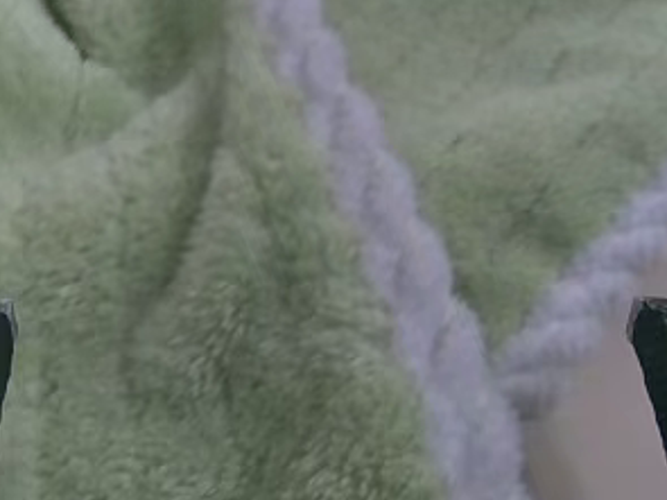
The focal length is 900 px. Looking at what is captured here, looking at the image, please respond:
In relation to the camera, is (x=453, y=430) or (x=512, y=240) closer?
(x=453, y=430)

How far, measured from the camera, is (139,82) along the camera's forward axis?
0.441ft

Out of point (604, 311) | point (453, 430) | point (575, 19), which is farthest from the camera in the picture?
point (575, 19)

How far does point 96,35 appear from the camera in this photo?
0.453ft

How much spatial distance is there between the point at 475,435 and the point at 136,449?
0.039 metres

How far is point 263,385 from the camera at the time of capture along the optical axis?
10.2cm

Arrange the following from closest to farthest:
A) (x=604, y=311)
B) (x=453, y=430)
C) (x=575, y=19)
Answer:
(x=453, y=430) < (x=604, y=311) < (x=575, y=19)

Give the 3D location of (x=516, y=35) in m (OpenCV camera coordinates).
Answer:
(0.029, -0.034, 0.146)

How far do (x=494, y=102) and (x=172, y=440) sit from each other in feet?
0.230

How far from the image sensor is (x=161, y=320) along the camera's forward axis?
4.33 inches

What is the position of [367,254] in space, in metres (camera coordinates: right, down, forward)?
(0.004, 0.000, 0.106)

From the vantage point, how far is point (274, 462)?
98 mm

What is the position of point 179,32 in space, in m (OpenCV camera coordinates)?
(-0.023, -0.033, 0.135)

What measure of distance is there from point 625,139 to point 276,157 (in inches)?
2.18

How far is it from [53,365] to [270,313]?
0.028m

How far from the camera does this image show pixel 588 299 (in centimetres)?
12.0

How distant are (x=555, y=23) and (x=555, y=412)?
6.9cm

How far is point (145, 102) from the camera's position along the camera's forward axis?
0.132 metres

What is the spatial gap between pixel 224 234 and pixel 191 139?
0.77 inches

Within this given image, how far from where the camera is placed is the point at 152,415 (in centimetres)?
10.5

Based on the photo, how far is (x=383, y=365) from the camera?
0.099 meters

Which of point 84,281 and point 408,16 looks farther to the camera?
point 408,16

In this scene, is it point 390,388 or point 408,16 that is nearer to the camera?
point 390,388
